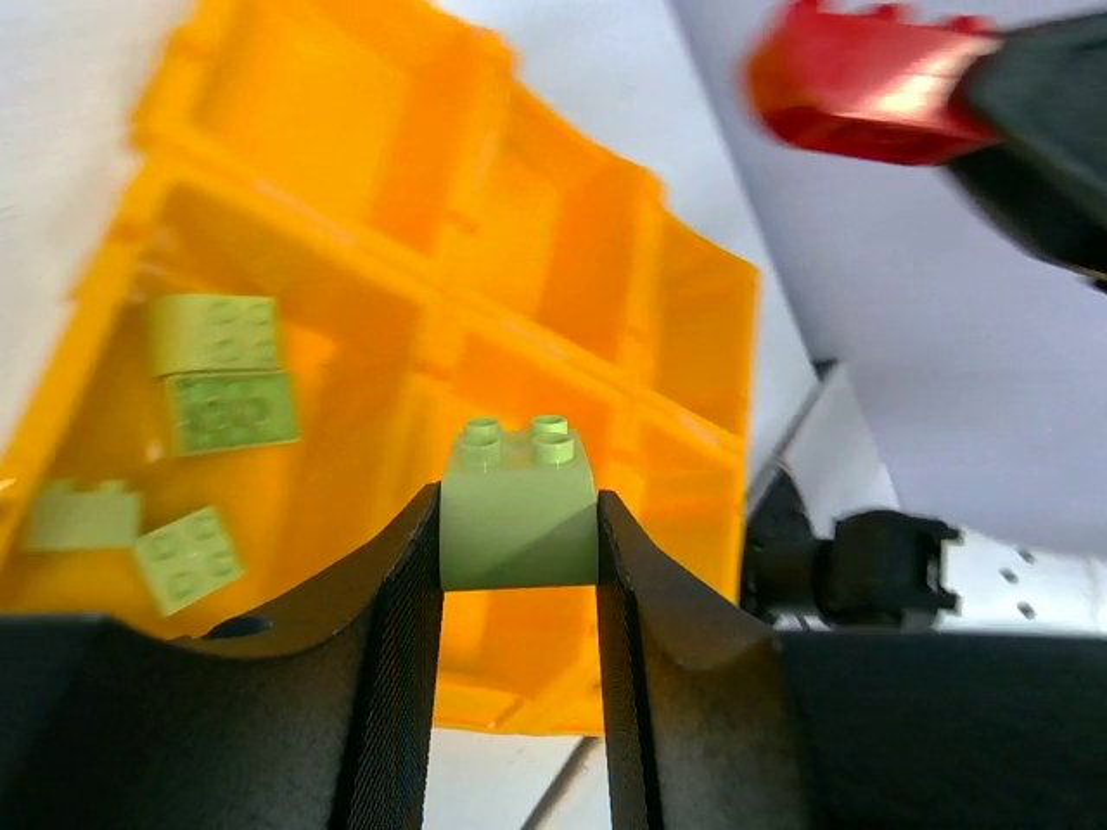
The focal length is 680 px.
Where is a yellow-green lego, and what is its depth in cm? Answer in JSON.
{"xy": [516, 514], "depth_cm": 13.9}
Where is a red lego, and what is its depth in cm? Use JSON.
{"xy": [843, 85], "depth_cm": 13.6}
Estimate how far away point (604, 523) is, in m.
0.12
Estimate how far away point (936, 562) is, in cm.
43.4
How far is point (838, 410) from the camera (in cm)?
71.1
